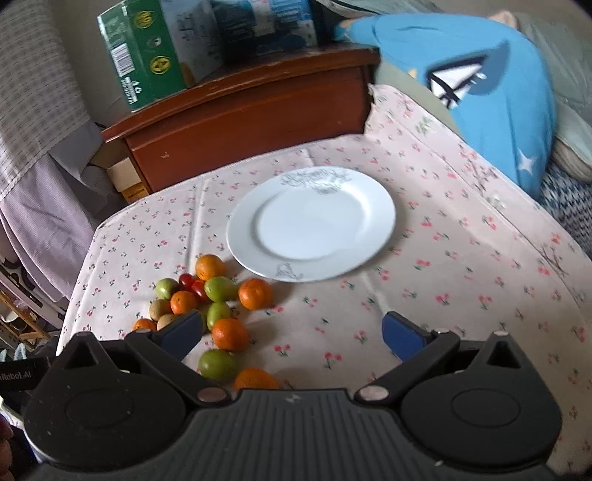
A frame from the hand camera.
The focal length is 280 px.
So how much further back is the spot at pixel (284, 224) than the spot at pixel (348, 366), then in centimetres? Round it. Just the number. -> 14
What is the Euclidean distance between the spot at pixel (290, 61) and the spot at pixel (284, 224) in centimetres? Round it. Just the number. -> 26
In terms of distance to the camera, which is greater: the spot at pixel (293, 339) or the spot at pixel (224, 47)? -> spot at pixel (224, 47)
